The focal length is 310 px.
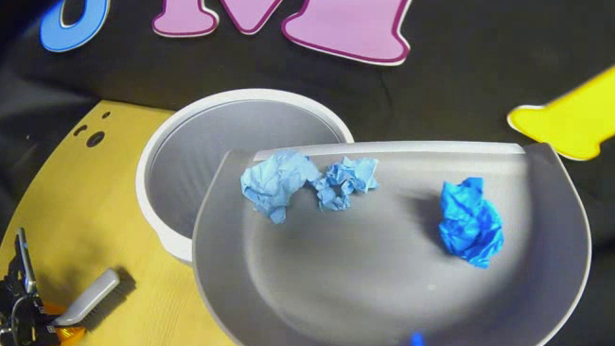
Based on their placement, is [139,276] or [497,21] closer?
[497,21]

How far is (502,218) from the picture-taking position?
140 millimetres

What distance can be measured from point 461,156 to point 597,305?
587 mm

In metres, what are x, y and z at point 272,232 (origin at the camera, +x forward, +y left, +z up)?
(0.176, 0.021, -0.038)

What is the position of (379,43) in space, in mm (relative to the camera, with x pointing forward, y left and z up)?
(274, -60, 150)

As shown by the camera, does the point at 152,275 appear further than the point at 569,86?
Yes

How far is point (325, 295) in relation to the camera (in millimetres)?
147

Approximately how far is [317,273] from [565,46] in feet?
0.943

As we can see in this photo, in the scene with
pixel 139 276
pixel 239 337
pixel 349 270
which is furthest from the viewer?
pixel 139 276

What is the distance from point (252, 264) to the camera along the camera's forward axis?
16.4 cm

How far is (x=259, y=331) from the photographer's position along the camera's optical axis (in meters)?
0.122

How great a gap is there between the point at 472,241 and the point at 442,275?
0.027m

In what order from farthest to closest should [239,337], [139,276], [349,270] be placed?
[139,276], [349,270], [239,337]

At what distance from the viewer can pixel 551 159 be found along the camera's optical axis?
13.6cm

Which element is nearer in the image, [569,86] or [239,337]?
[239,337]

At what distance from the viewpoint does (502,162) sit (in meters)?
0.155

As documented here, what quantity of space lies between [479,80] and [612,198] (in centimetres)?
29.5

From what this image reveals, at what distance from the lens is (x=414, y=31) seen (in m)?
0.246

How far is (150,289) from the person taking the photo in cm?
39.9

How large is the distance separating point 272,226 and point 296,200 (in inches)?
0.88

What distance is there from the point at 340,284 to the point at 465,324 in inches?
2.80

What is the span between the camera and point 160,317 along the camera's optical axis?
1.223ft

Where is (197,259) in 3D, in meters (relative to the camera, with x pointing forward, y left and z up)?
(0.137, 0.056, -0.044)
